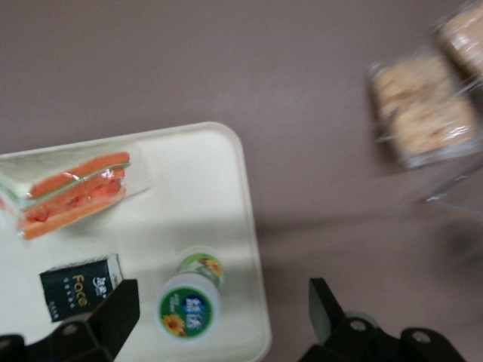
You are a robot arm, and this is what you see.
How would you describe where the cream tray @ (197, 173) is, relative to the fingers, on all three gripper axes (cm)?
4.3 cm to the left, 4.0 cm up and 16.9 cm forward, gripper frame.
Depth estimate for the green gum @ (189, 305), please. In cm, please.
24.0 cm.
Estimate depth: the wrapped sandwich @ (72, 189). In cm, please.
Depth: 25.1 cm.
From this vantage point, how far off is the small black box @ (79, 285) (cm)?
Close to 29.7 cm.
In the camera on the hand, the small black box @ (79, 285) is how much up or down from the gripper center line (cm)?
7.2 cm down.
Is the wrapped sandwich @ (72, 189) located on the left relative to the gripper in this image? Reply YES or NO.
YES
The green gum @ (189, 305) — how much sideways and how much up or down to line up (cm)?
Move 3.6 cm to the left and 6.0 cm down.
